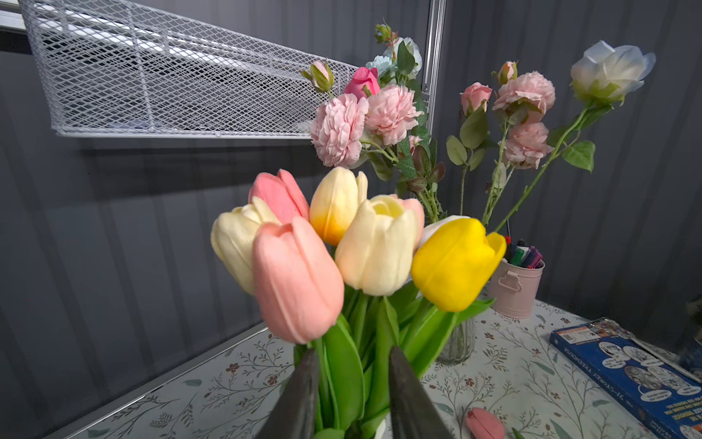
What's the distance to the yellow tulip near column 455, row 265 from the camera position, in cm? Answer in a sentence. Along the camera's viewing axis, the yellow tulip near column 455, row 265 is 11.2 cm out.
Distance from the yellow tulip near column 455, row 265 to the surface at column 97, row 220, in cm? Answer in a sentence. Measured in 3D, the distance from the surface at column 97, row 220 to the yellow tulip near column 455, row 265 is 43.2 cm.
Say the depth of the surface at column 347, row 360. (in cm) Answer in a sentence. The surface at column 347, row 360 has a depth from the camera of 13.2 cm.
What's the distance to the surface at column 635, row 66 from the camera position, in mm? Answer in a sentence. The surface at column 635, row 66 lies at roughly 291 mm from the camera.
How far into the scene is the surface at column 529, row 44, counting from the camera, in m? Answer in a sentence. Measured from the camera, the surface at column 529, row 44 is 0.568 m away.
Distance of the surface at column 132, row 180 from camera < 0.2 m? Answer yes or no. no
